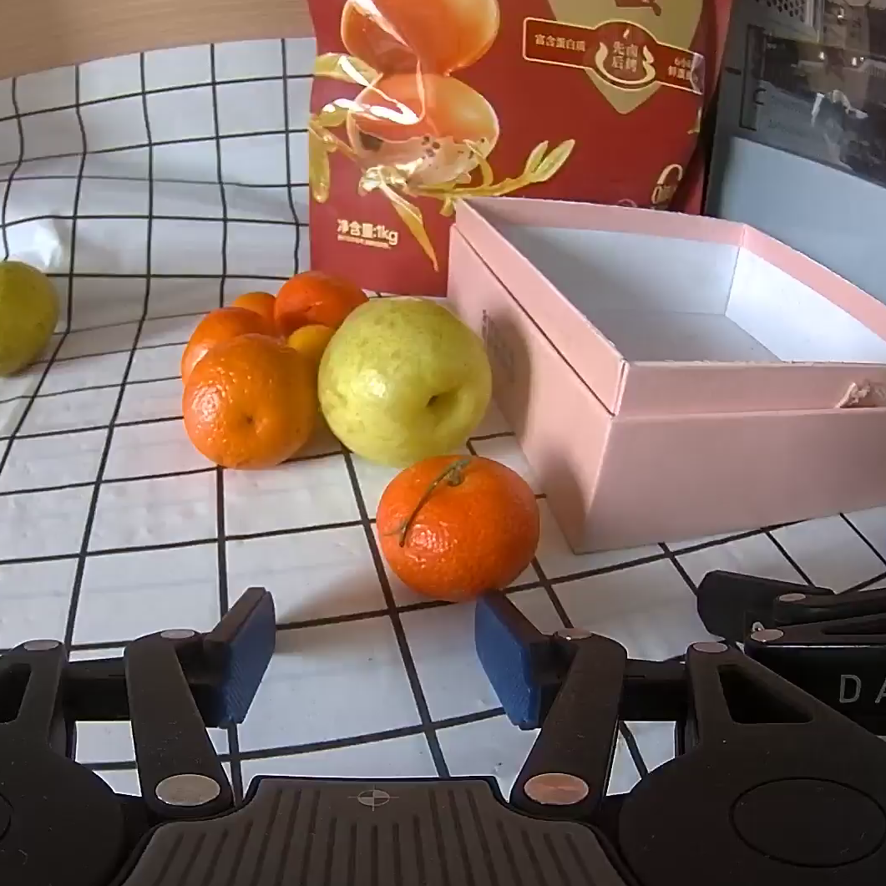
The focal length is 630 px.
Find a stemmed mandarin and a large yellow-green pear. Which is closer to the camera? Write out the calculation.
Stemmed mandarin: at (458, 527), depth ≈ 15.7 cm
Large yellow-green pear: at (405, 381), depth ≈ 19.4 cm
Depths: 15.7 < 19.4
Closer to the camera: stemmed mandarin
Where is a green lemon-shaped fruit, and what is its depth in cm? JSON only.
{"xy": [4, 318], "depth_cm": 26.7}
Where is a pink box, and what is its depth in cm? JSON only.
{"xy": [779, 442], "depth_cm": 17.3}
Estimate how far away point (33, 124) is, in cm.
34.0
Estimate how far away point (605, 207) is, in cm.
31.4
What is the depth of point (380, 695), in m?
0.151
